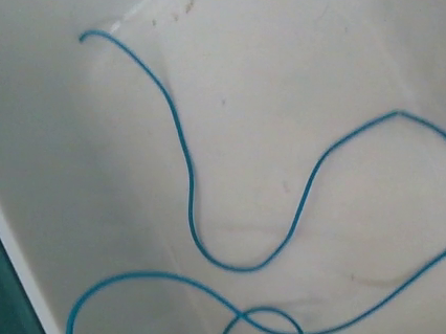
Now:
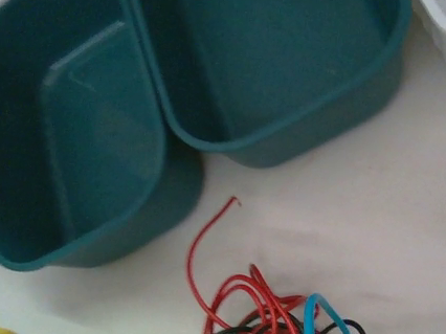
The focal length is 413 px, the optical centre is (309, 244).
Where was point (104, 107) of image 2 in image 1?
out of view
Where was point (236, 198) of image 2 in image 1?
out of view
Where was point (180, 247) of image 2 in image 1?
out of view
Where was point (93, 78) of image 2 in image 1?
out of view
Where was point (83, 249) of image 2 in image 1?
out of view
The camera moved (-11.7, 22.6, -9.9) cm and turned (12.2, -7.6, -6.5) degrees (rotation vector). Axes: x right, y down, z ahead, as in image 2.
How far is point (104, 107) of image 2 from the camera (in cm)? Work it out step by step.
Same point in image 1: out of view, so can't triangulate
Depth by eye ≈ 37.0 cm
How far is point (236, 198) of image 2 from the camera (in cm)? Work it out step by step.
Same point in image 1: out of view, so can't triangulate
Depth by eye ≈ 31.0 cm
